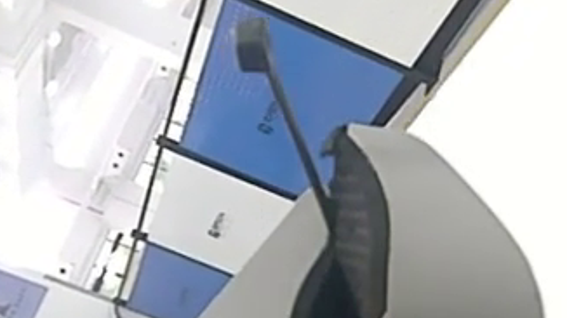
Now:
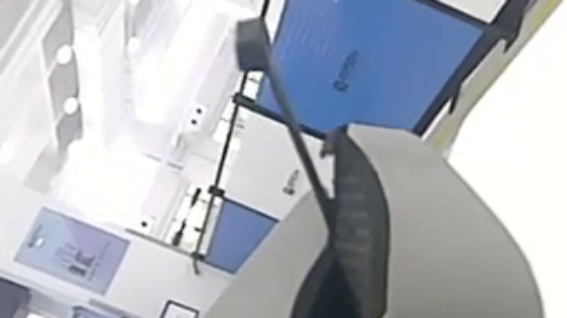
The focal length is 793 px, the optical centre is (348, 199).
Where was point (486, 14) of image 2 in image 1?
[407, 59]
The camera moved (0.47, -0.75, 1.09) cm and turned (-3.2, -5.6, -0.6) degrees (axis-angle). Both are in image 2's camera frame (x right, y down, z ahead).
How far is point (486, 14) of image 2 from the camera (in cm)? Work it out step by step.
Match in image 1: (407, 59)
Lens distortion: small
Corrected for the turn = (407, 59) rotated by (3.2, 5.6, 0.6) degrees = (489, 12)
Parallax in x = 489 - 486 = 3 px, too small to triangulate
Depth by eye ≈ 311.3 cm
